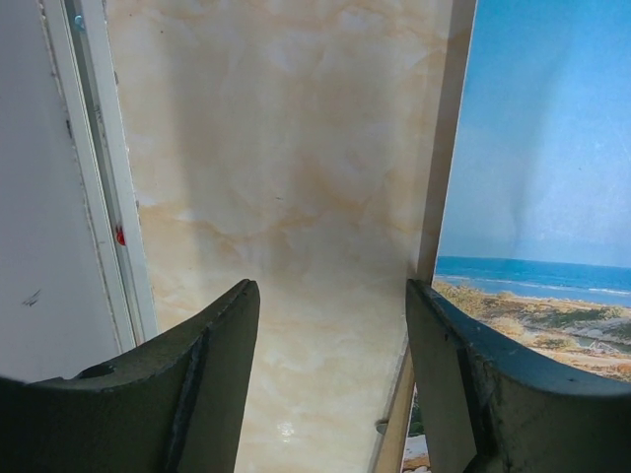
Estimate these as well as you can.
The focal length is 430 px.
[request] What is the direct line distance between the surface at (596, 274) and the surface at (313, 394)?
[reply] That's roughly 11.8 cm.
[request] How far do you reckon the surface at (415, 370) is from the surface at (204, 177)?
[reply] My estimate is 9.3 cm.
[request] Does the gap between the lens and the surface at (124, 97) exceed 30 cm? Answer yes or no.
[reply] No
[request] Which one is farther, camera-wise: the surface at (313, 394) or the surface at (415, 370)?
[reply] Probably the surface at (313, 394).
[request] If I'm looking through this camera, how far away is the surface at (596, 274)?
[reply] Roughly 13.1 cm.
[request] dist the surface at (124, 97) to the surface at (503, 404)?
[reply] Straight line: 13.6 cm.
